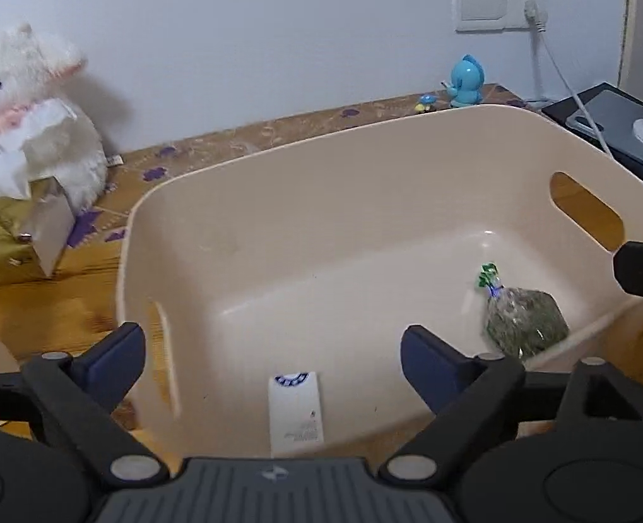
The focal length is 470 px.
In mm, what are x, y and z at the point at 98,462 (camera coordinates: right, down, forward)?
(-33, 31, 61)

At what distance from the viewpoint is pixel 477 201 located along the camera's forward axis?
0.38 metres

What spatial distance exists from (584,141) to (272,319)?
10.21 inches

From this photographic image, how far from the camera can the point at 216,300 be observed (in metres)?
0.35

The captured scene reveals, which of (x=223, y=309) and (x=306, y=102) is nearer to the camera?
(x=223, y=309)

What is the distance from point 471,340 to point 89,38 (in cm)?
52.9

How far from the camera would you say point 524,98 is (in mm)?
711

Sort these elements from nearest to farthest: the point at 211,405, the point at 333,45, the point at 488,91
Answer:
the point at 211,405
the point at 333,45
the point at 488,91

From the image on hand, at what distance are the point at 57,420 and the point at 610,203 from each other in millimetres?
318

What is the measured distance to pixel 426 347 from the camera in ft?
0.42

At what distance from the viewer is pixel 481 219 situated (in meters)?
0.39

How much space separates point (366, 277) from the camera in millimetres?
373

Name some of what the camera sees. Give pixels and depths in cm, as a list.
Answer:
- white plush lamb (34, 102): 41.3 cm
- gold tissue box (2, 228): 38.2 cm
- beige plastic bin (337, 158): 32.2 cm
- small white box (294, 412): 28.9 cm

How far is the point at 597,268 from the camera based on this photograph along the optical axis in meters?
0.29

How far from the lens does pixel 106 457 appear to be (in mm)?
62

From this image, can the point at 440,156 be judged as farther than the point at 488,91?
No

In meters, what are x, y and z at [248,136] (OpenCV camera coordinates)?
(-0.093, -0.161, 0.588)
